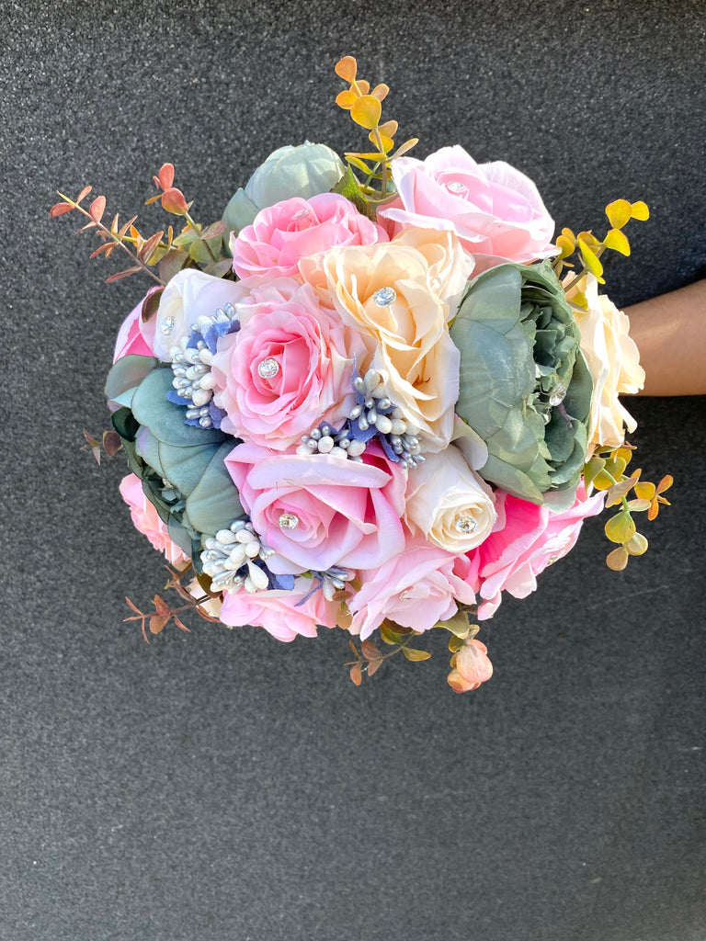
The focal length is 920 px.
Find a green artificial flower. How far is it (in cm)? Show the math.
Position in the image: (524, 381)
Opposite edges: (506, 265), (552, 507)
Size in the image = sqrt((552 - 506)^2 + (507 - 265)^2) = 246 px
Real size ≈ 11.3 cm
Depth = focal length * real size / size in the image = 920 * 11.3 / 246 = 42.3 cm
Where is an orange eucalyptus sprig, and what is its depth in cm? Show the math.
Position in the image: (158, 241)
Opposite edges: (51, 209), (228, 260)
Size in the image = sqrt((228 - 51)^2 + (260 - 209)^2) = 184 px
Real size ≈ 9.7 cm
Depth = focal length * real size / size in the image = 920 * 9.7 / 184 = 48.5 cm
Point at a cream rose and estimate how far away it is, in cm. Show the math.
Position in the image: (401, 330)
Opposite edges: (361, 245), (448, 441)
Size in the image = sqrt((448 - 361)^2 + (441 - 245)^2) = 214 px
Real size ≈ 9.5 cm
Depth = focal length * real size / size in the image = 920 * 9.5 / 214 = 40.8 cm
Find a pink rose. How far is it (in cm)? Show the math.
Position in the image: (321, 507)
Opposite edges: (236, 484), (400, 526)
Size in the image = sqrt((400 - 236)^2 + (526 - 484)^2) = 169 px
Real size ≈ 7.7 cm
Depth = focal length * real size / size in the image = 920 * 7.7 / 169 = 41.9 cm
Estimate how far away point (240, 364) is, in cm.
40.4
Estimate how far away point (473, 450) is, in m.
0.426
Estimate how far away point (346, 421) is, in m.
0.415
